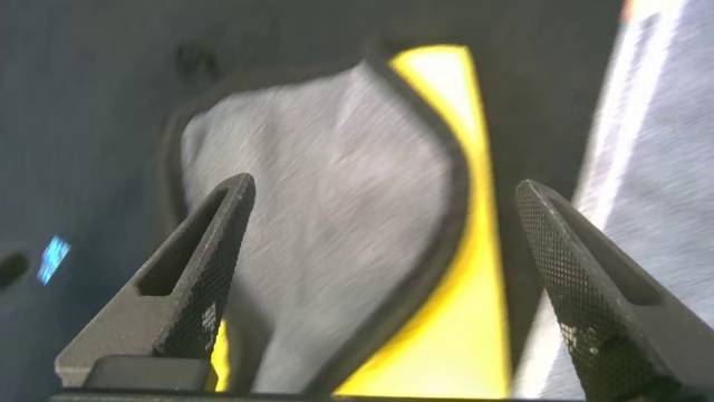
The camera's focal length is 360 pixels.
So how far away from us is the spot at x=639, y=114 in this picture in inches? Roughly is fine. Answer: It's 6 inches away.
How far does the spot at x=423, y=371 lie from the point of view of this shot in inches? Roughly is fine. Answer: Roughly 6 inches from the viewpoint.
Do you think the spot at x=239, y=35 or the spot at x=162, y=306 is closer to the camera? Answer: That's the spot at x=162, y=306.
Give me the depth of the spot at x=86, y=283. Give it in inches. Roughly is fine. Answer: Approximately 8 inches.
Tell me how far into the scene the spot at x=172, y=32 sits, measured from the camera. Give it in inches. Roughly is fine. Answer: About 9 inches from the camera.
